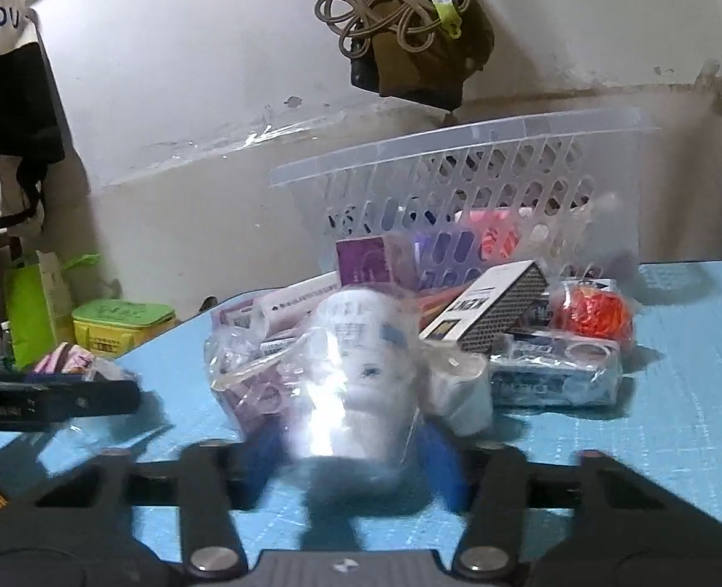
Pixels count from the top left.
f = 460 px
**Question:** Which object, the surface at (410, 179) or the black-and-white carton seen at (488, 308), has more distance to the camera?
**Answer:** the surface at (410, 179)

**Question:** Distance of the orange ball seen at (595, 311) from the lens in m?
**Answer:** 0.193 metres

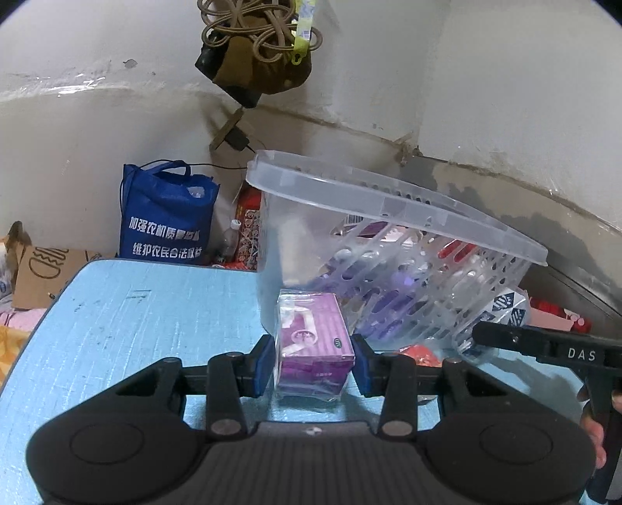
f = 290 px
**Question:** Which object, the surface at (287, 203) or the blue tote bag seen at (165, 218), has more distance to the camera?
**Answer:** the blue tote bag seen at (165, 218)

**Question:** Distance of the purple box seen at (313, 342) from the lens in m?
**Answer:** 0.140 metres

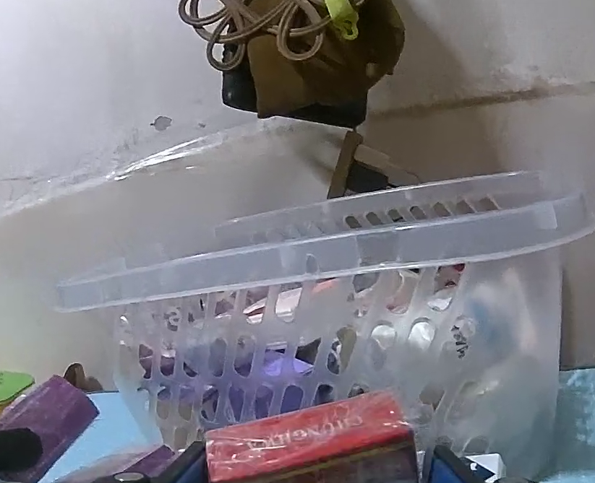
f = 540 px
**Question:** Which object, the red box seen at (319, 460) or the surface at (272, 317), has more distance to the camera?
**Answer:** the surface at (272, 317)

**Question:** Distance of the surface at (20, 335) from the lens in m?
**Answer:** 1.070 metres

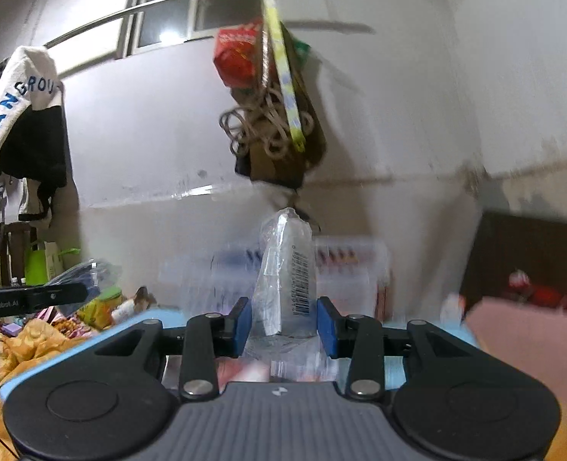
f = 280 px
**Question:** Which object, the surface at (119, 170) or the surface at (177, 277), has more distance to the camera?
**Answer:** the surface at (119, 170)

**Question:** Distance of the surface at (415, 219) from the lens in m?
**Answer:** 1.070 metres

